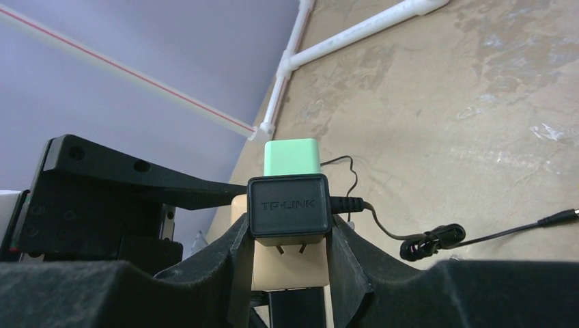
Q1. Along the viewing direction, how far away is the spot at (243,242) in cm? Use a full sentence.
A1. Seen from the camera, the spot at (243,242) lies at a depth of 10.4 centimeters.

Q2. Taking 200 centimeters as the threshold, is the spot at (178,167) beyond it from the camera?
A2. no

Q3. Who's farther from the camera here, the spot at (472,114) or the spot at (513,197)? Use a full sentence.
A3. Of the spot at (472,114) and the spot at (513,197), the one farther from the camera is the spot at (472,114).

Q4. Looking at this photo, is the spot at (119,126) or the spot at (349,279) farther from where the picture was taken? Use a full sentence.
A4. Depth comparison of the spot at (119,126) and the spot at (349,279): the farther is the spot at (119,126).

